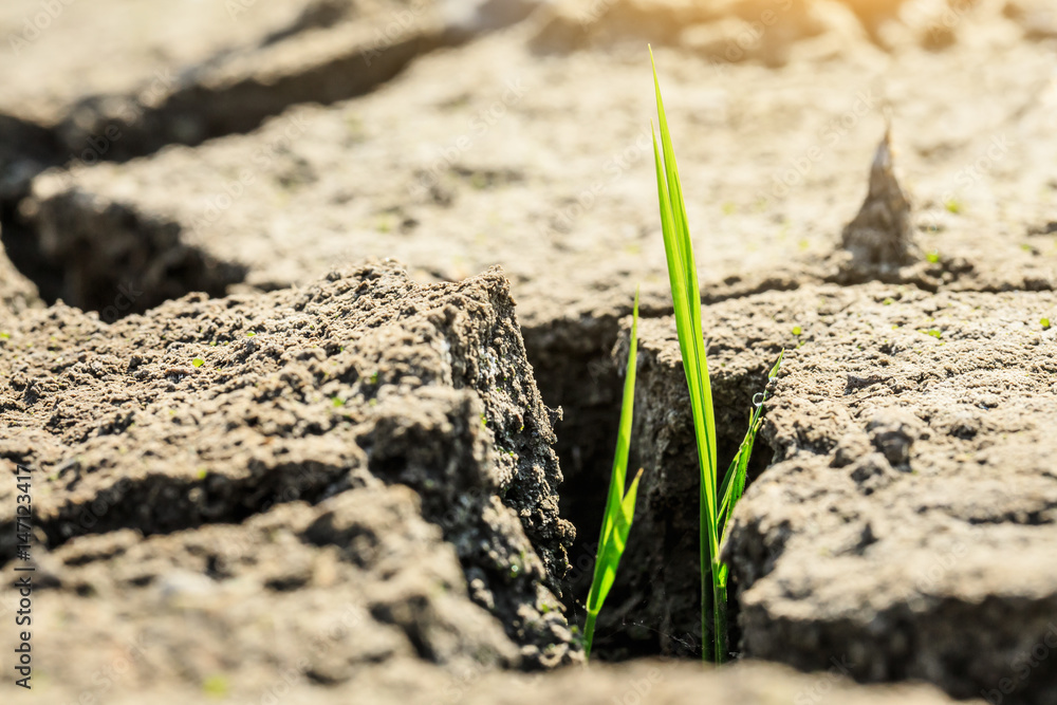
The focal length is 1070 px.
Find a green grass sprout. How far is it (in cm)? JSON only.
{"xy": [701, 395], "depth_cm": 18.8}
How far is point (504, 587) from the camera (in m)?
0.171
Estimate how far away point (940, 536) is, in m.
0.156
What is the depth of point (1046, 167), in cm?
27.5
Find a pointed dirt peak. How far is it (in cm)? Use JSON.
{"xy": [881, 221], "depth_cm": 24.6}
